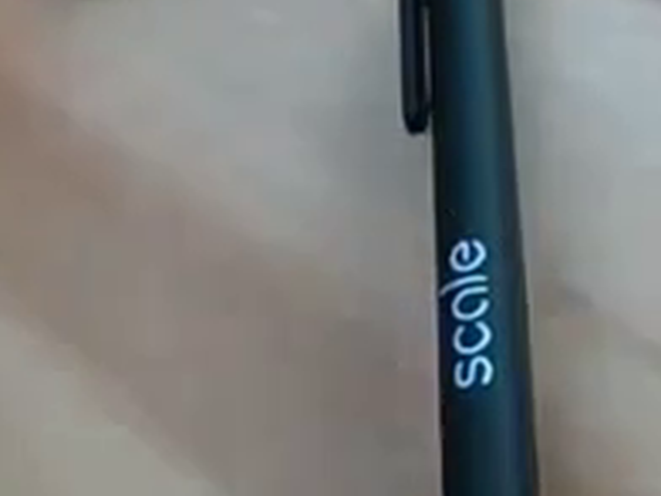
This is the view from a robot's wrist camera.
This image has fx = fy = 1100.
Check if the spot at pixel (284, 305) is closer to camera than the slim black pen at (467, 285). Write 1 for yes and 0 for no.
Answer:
0
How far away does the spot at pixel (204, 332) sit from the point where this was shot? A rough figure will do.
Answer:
Estimated at 15 centimeters.
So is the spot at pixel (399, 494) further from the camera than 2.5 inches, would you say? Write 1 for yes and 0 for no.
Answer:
1
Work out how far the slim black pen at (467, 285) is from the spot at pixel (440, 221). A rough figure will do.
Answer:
That's roughly 1 centimeter.
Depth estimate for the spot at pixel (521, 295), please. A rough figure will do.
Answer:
Roughly 12 centimeters from the viewpoint.
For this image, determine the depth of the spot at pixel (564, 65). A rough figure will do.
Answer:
Roughly 15 centimeters from the viewpoint.
